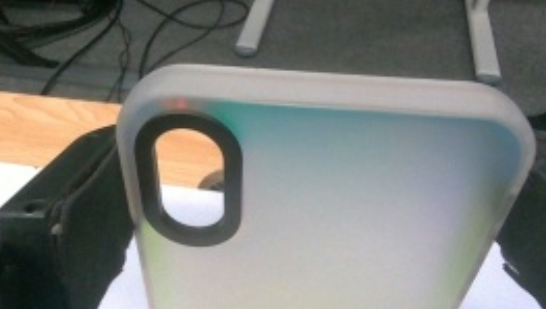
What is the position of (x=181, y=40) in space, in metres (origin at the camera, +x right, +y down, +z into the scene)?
(-0.311, -0.390, 1.511)

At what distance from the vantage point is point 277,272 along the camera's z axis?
0.298 feet

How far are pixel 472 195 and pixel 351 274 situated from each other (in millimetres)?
28

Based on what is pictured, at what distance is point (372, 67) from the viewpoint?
1427 millimetres

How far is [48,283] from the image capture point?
0.220 ft

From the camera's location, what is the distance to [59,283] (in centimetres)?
6.7

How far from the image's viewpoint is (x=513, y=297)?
0.296 metres

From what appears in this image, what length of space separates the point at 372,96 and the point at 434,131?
0.45 inches

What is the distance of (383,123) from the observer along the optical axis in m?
0.070

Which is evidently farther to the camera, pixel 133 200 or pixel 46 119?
pixel 46 119

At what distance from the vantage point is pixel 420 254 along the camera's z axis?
8.6cm

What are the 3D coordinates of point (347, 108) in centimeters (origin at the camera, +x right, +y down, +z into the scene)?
(1.1, -0.7, 6.9)

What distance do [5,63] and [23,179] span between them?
132.7cm

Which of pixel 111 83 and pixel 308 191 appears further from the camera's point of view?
pixel 111 83

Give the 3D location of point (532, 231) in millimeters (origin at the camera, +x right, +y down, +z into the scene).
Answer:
(46, 14, 82)

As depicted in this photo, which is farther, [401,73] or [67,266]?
[401,73]

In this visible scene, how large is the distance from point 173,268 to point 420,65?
146.5 cm

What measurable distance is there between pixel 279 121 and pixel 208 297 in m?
0.045

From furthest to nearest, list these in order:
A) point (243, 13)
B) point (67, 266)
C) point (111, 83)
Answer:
point (243, 13), point (111, 83), point (67, 266)

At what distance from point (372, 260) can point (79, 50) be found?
5.212 ft

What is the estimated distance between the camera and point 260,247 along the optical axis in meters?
0.087

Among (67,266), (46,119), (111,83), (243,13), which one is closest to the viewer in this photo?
(67,266)

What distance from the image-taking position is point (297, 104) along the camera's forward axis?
0.227ft
